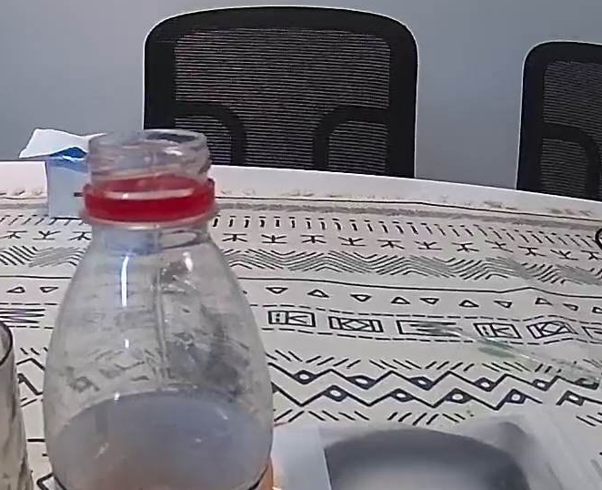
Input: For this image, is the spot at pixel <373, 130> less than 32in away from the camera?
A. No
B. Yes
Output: A
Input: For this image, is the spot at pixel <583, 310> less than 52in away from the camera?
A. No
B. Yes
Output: B
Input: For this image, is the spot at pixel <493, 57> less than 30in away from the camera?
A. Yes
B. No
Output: B
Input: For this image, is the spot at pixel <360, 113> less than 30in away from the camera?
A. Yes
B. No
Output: B
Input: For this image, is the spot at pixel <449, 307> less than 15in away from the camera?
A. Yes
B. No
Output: B
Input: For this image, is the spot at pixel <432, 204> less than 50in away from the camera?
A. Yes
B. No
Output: A
